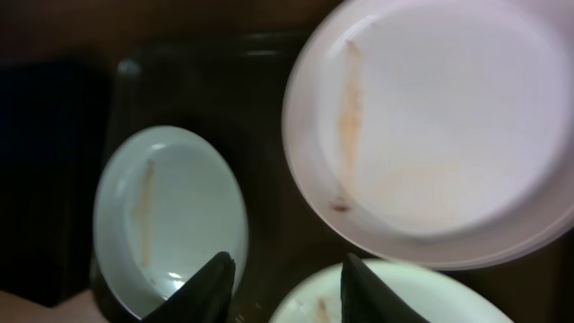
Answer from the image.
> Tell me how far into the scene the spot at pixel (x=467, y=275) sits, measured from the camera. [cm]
19.3 centimeters
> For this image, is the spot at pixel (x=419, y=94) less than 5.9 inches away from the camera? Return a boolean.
False
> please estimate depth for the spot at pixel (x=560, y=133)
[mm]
173 millimeters
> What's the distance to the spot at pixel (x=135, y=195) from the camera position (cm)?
31.4 centimeters
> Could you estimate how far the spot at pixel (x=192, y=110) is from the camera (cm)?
29.1 centimeters
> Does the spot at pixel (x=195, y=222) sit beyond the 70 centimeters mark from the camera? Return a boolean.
False
